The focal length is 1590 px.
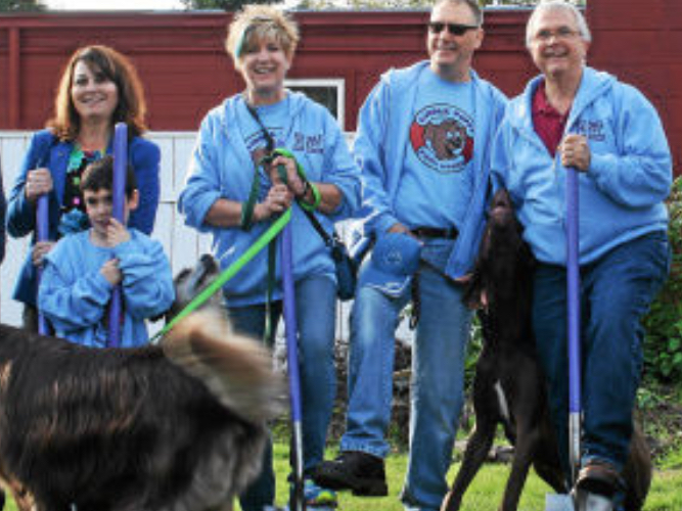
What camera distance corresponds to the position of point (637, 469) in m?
6.18

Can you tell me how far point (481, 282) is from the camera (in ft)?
19.0

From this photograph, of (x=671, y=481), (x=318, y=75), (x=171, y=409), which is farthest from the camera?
(x=318, y=75)

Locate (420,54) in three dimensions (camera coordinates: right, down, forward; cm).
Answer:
(77, -194, 1531)

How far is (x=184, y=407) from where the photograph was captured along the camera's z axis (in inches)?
191

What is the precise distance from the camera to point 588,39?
19.1 feet

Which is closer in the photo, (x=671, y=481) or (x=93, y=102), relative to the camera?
(x=93, y=102)

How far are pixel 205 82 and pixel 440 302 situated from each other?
35.3 ft

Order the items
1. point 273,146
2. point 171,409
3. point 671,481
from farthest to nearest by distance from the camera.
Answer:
point 671,481, point 273,146, point 171,409

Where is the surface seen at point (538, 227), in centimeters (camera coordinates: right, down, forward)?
(72, -10, 578)

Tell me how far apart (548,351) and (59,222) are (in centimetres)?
180

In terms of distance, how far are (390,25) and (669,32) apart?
5.11m

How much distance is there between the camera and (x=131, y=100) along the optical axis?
18.3ft

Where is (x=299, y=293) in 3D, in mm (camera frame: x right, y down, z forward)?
(-149, 137, 5778)

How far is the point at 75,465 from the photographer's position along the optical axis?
4897 millimetres

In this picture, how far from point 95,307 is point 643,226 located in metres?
1.95

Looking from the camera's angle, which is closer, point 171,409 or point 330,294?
point 171,409

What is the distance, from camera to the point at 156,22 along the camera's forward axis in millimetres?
16368

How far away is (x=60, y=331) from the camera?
5.50 metres

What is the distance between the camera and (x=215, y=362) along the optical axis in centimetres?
483

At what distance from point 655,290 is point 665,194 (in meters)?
0.36

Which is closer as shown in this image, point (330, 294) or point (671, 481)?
point (330, 294)

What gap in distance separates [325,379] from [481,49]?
9234 millimetres
